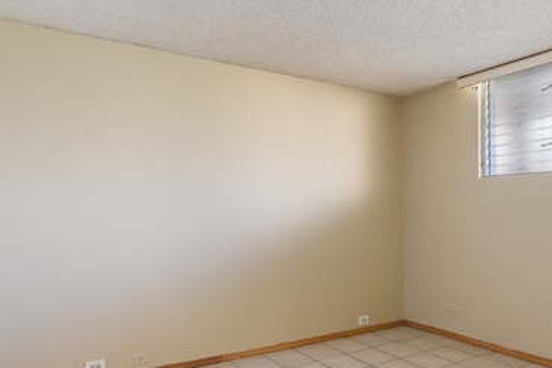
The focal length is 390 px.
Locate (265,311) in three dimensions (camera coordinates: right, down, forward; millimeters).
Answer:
(-106, 1201, 3539)

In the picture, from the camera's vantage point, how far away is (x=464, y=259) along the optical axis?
12.9 ft

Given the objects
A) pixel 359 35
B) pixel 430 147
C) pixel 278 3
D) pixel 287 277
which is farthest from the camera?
pixel 430 147

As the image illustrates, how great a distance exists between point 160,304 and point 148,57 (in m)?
1.96

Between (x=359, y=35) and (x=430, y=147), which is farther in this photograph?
(x=430, y=147)

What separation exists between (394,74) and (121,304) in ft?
10.4

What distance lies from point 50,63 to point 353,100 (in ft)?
9.34

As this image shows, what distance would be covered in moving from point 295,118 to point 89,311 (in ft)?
8.09

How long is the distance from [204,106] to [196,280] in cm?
147

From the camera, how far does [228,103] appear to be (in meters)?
3.47

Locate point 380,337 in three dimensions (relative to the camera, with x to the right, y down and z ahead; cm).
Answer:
(109, 162, 402)

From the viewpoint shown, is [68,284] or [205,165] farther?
[205,165]

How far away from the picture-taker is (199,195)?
3.27 m

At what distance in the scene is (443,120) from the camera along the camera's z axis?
13.8 feet

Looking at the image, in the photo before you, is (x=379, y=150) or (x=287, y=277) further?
(x=379, y=150)

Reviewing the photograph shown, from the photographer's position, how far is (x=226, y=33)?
9.63 feet

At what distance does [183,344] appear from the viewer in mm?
3098

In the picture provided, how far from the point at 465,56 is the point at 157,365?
3612 millimetres

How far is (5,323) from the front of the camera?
2.47m

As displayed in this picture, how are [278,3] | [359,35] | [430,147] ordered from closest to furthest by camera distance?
[278,3]
[359,35]
[430,147]

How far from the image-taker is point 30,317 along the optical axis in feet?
8.37

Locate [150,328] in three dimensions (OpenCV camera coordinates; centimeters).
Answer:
(-100, 115, 296)

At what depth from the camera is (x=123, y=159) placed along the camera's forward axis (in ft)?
9.72
